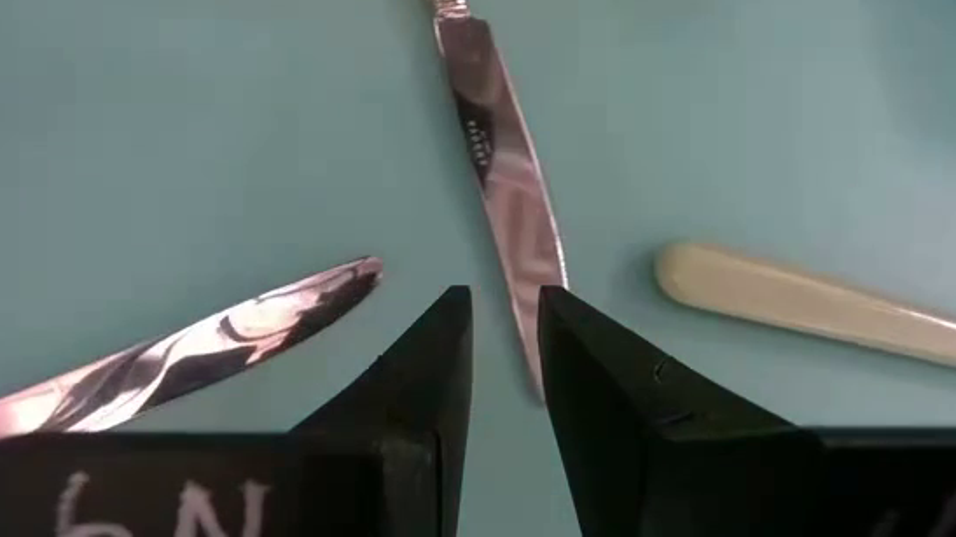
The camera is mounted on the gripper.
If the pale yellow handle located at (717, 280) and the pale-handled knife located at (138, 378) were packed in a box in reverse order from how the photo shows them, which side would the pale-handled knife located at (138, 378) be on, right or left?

right

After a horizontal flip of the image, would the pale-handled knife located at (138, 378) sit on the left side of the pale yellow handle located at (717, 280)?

no

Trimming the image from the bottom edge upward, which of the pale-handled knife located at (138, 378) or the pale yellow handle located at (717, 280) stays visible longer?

the pale yellow handle

